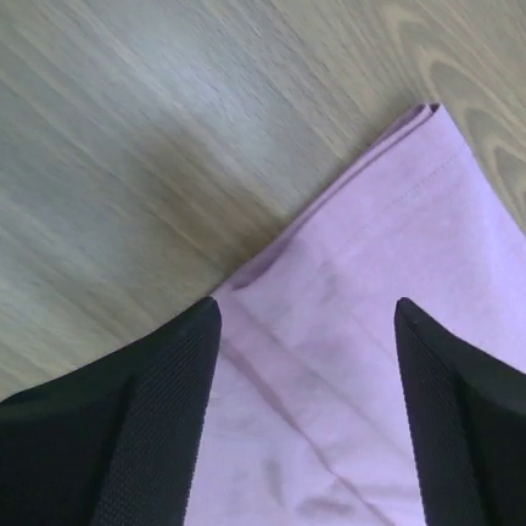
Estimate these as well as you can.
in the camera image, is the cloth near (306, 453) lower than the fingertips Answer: yes
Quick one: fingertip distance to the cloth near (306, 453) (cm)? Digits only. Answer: 10.6
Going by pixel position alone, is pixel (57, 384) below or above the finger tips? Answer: below
